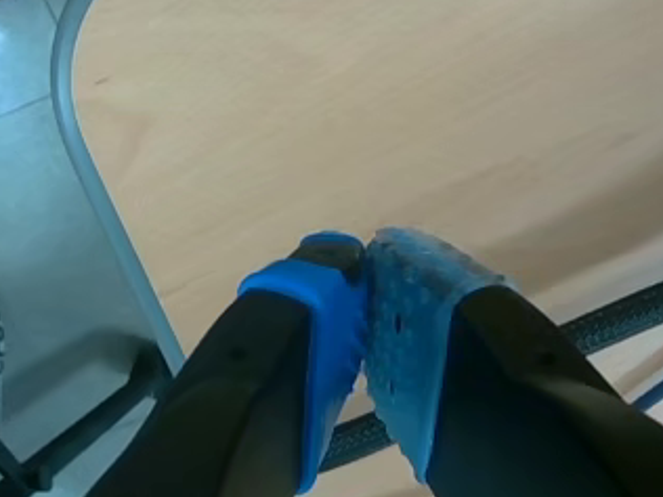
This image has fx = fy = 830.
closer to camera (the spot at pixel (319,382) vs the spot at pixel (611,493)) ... the spot at pixel (611,493)
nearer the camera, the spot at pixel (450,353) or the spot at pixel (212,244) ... the spot at pixel (450,353)
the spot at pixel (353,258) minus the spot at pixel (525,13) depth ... -136 mm
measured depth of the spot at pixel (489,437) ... 97 mm
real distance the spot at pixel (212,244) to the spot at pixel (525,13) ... 124 mm
